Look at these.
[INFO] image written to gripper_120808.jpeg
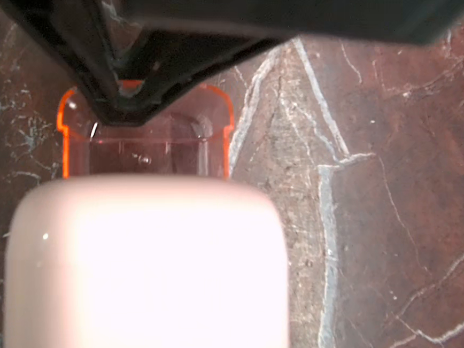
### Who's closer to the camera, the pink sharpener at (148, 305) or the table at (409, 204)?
The pink sharpener

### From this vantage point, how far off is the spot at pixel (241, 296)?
68 mm

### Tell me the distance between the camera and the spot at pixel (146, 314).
62 mm

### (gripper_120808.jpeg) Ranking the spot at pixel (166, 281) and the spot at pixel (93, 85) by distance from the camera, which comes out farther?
The spot at pixel (93, 85)

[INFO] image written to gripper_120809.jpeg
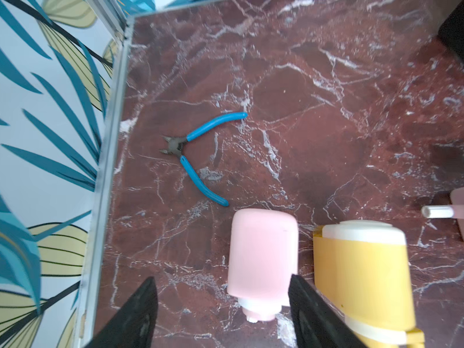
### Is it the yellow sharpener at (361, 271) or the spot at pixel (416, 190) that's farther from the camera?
The spot at pixel (416, 190)

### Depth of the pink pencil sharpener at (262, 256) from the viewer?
150 mm

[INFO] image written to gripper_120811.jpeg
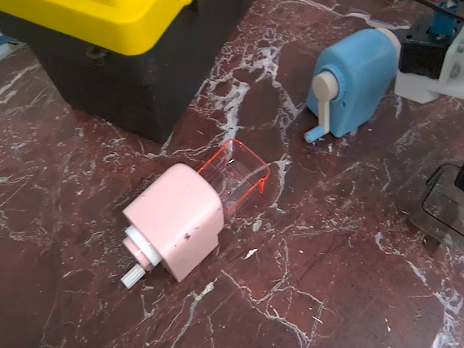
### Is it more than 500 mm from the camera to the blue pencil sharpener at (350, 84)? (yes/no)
No

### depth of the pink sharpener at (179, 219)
249 mm

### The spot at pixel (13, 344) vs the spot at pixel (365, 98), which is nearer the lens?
The spot at pixel (13, 344)

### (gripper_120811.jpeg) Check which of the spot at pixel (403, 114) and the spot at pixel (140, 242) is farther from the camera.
The spot at pixel (403, 114)

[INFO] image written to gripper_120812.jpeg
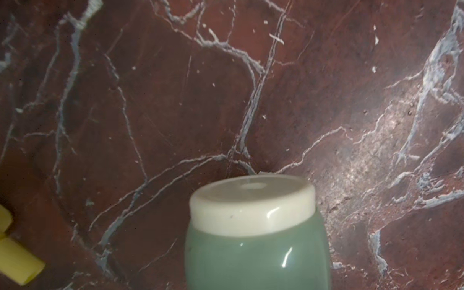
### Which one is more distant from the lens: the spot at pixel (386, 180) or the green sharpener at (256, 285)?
The spot at pixel (386, 180)

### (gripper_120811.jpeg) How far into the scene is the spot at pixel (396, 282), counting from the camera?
303 mm

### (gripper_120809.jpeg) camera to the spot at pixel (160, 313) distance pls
221 mm

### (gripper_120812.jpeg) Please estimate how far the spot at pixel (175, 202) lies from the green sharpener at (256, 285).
97 mm

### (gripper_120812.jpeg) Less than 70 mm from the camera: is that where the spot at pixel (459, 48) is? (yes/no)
No

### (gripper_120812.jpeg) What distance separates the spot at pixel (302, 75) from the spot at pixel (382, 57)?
49 mm

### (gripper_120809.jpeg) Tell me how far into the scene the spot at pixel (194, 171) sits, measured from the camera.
252 mm

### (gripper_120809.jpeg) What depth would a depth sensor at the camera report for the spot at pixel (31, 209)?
224 mm

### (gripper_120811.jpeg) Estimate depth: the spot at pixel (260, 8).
491 mm

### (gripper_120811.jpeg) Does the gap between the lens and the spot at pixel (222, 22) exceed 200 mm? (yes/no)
Yes

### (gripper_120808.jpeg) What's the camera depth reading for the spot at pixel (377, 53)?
164 mm

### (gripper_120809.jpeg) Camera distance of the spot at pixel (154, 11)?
356 mm

